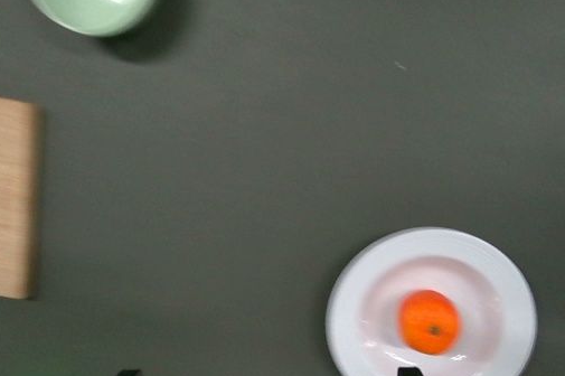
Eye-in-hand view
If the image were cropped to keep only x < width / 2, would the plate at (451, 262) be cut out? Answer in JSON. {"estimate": "yes"}
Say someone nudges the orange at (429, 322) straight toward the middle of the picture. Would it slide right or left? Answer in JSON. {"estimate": "left"}
